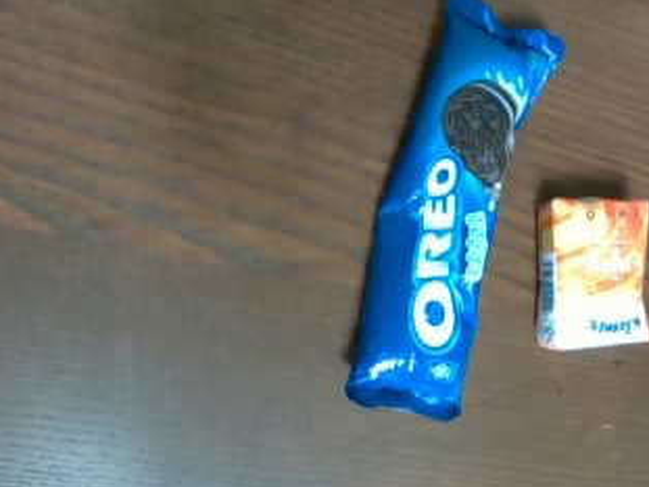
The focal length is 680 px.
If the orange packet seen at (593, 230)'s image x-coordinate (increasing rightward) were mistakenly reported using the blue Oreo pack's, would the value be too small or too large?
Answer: too small
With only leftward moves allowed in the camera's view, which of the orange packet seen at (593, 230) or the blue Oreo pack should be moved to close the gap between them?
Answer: the orange packet
